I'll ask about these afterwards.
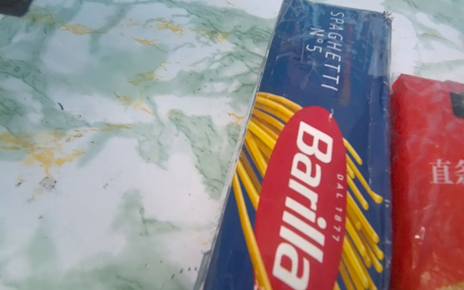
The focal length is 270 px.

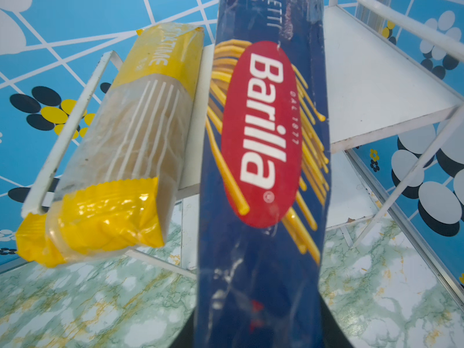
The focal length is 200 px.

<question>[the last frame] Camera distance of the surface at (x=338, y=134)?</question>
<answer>126 mm.</answer>
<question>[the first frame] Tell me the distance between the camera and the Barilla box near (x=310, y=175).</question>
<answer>98 mm.</answer>
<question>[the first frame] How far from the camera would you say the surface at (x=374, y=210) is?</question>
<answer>93 mm.</answer>
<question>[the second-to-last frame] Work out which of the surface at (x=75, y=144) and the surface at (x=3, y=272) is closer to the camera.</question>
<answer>The surface at (x=3, y=272).</answer>
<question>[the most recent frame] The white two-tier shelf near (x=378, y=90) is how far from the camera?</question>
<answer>136 mm.</answer>
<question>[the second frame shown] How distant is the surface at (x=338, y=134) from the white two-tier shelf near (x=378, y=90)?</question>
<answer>54 mm.</answer>
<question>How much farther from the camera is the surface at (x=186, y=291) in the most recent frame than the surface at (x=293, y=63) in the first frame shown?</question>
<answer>293 mm.</answer>
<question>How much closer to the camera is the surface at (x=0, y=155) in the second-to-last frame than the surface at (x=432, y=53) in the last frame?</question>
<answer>80 mm.</answer>
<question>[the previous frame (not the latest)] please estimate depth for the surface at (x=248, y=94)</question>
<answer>179 mm.</answer>
